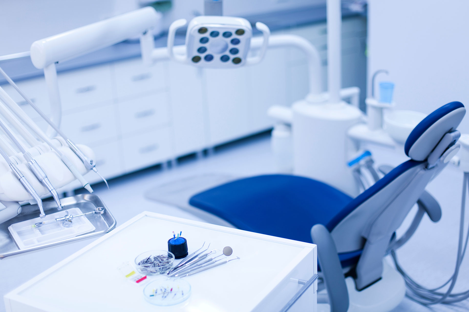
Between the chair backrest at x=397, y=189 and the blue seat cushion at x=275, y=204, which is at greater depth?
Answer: the blue seat cushion
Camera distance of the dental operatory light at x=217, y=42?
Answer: 3.31 metres
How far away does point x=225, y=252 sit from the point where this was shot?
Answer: 2.75 metres
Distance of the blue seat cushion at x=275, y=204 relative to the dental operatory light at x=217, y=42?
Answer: 1.03 metres
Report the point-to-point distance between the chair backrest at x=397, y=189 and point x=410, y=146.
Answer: 0.22 metres
